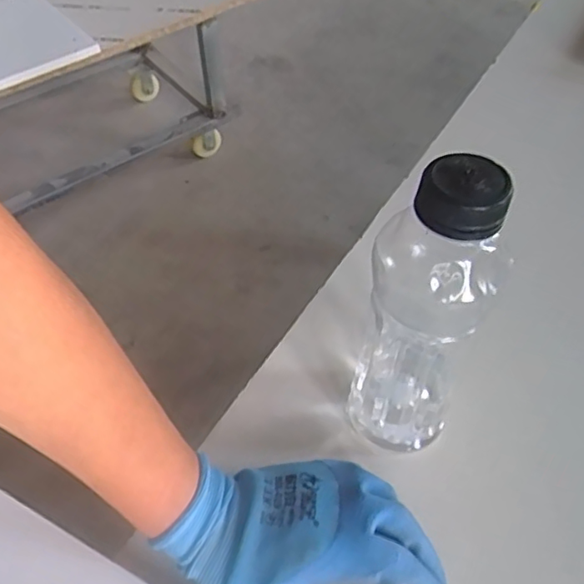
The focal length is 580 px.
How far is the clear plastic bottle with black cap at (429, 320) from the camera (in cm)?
33.7
